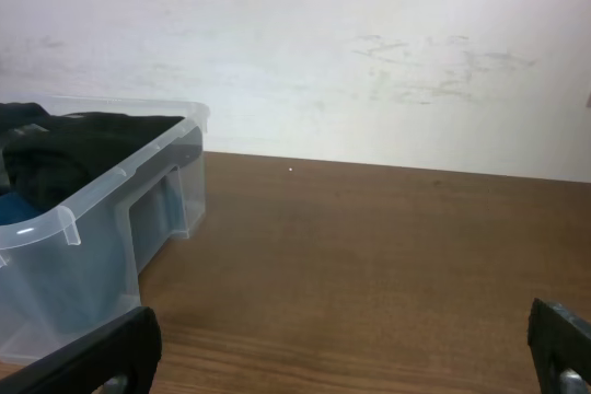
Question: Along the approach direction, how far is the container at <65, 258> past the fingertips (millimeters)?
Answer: Approx. 121mm

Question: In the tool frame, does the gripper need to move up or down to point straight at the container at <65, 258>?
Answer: Down

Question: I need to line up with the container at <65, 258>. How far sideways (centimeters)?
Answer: 17.5cm to the left

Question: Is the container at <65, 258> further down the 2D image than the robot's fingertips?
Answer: No

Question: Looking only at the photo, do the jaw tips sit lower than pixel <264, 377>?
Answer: No

